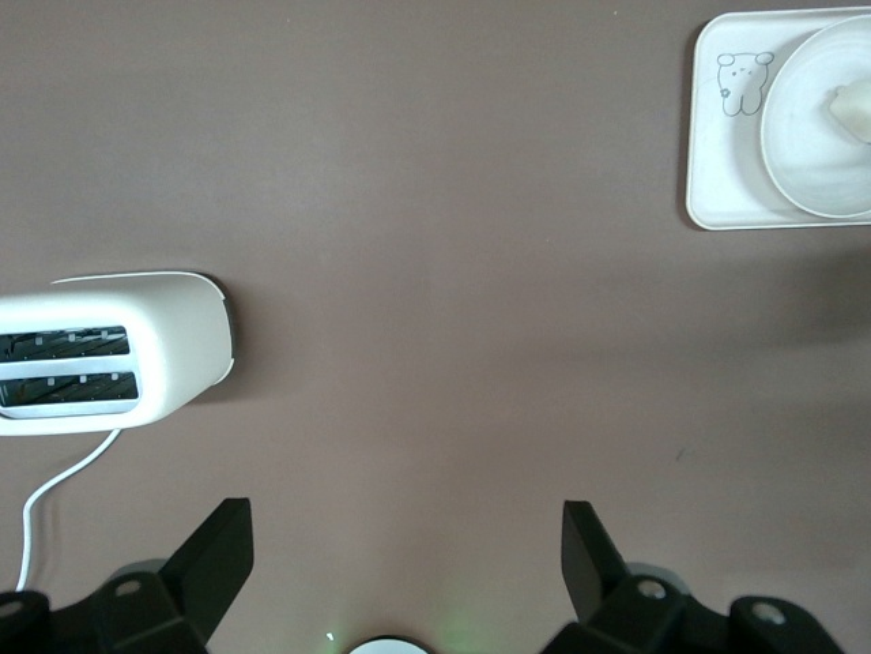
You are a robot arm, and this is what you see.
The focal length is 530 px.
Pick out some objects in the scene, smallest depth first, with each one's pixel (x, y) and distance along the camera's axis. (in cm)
- white round object: [810, 157]; 57.9 cm
- white rectangular tray: [730, 185]; 58.4 cm

